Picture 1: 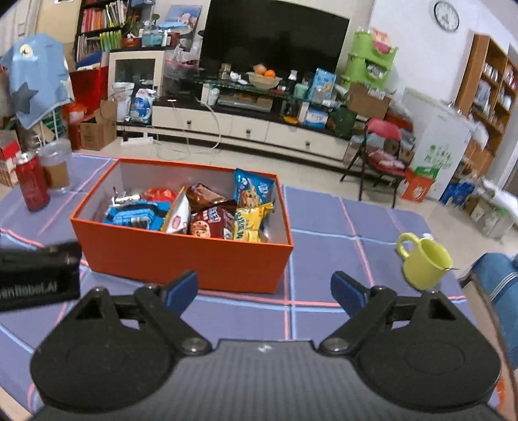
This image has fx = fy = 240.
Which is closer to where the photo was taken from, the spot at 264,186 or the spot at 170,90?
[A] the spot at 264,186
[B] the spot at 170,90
A
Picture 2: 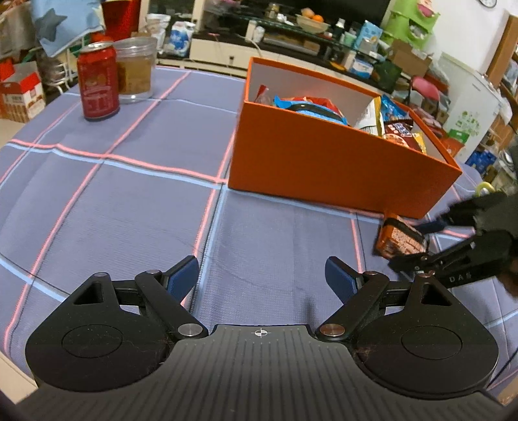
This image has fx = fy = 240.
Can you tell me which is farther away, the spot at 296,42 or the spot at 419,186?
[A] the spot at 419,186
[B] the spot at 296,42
B
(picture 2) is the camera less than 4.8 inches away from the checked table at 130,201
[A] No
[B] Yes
A
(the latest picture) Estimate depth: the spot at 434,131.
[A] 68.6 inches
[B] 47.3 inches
B
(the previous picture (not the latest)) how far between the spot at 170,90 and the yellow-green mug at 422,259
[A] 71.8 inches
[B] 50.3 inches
A
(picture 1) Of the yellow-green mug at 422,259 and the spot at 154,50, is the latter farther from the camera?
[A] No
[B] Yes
B
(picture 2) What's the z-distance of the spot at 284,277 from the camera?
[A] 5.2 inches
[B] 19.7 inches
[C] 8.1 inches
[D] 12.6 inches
C
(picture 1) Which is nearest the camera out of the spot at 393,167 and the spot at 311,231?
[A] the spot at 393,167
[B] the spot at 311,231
B
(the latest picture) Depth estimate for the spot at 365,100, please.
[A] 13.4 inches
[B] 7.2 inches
A
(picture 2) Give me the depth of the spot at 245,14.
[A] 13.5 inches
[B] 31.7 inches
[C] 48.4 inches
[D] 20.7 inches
C
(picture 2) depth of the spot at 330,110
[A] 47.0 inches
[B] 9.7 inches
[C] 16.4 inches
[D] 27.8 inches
B
